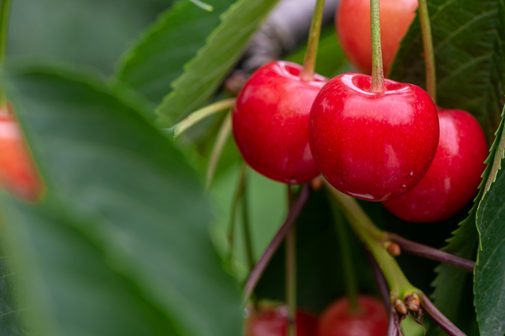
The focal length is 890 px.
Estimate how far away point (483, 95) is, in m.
0.168
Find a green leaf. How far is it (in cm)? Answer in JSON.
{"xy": [240, 28], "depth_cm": 19.5}
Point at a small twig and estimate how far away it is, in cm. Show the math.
Location: (276, 241)
Opposite edges: (243, 301), (310, 185)
Apparent size = √((310 - 243)² + (301 - 185)²) = 134 px
True size ≈ 2.7 cm
Depth = focal length × true size / apparent size = 890 × 2.7 / 134 = 17.9 cm
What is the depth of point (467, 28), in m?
0.166
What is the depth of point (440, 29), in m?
0.169
